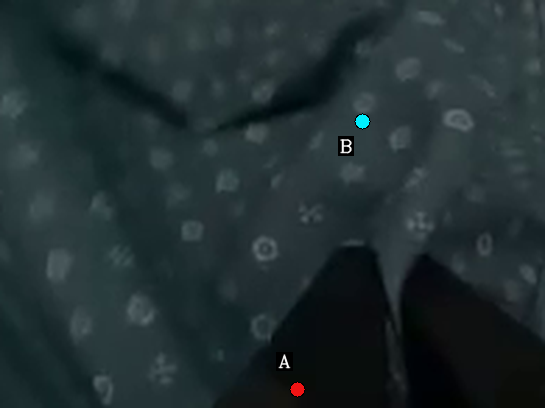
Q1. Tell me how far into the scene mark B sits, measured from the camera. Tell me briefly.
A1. Depth: 17.5 centimeters.

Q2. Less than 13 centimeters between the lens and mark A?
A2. yes

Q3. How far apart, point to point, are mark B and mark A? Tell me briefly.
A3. approx 10.9 centimeters

